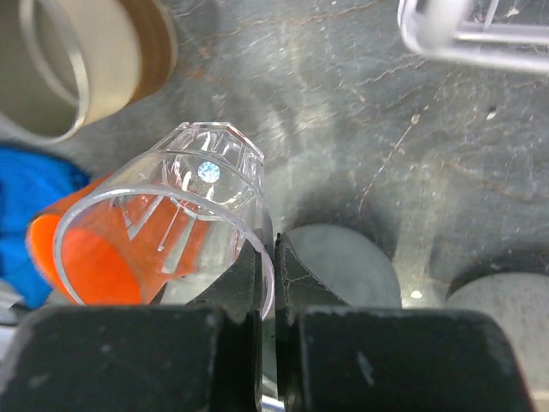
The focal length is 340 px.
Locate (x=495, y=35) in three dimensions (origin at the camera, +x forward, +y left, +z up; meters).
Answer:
(0.155, -0.103, 0.080)

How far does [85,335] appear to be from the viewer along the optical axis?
0.03m

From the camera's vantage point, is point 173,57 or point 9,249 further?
point 9,249

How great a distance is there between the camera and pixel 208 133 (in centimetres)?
17.5

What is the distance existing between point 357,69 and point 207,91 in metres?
0.09

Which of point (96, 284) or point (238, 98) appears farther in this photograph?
point (238, 98)

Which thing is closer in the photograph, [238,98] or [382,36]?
[382,36]

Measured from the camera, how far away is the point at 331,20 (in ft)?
0.56

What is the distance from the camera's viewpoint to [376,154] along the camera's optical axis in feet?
0.66

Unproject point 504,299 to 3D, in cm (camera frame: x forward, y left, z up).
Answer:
(17.8, -12.4, -5.0)

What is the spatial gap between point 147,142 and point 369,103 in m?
0.16

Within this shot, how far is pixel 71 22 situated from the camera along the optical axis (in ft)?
0.43

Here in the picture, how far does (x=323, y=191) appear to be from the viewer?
22.5 centimetres

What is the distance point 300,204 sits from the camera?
0.774 ft

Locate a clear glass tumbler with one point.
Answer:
(171,215)

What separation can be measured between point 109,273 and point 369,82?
0.535 ft

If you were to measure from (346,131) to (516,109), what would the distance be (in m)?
0.09

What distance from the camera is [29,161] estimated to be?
0.29 meters
